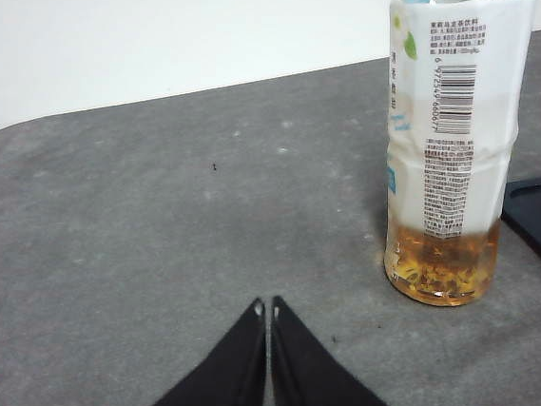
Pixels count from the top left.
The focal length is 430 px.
Please report the distance between the lens and the point at (365, 117). No need to be exact. Answer: 0.51 m.
From the camera's point of view, which is nearer: the point at (536, 110) or the point at (367, 319)? Answer: The point at (367, 319).
Is the point at (527, 8) more remote from the camera than the point at (85, 218)? Reply YES or NO. Answer: NO.
what's the real distance the point at (85, 218) to the point at (367, 319)
No need to be exact. Answer: 0.28 m.
I need to know: is the point at (126, 342) over 0.22 m from the camera? Reply YES or NO. Answer: YES.
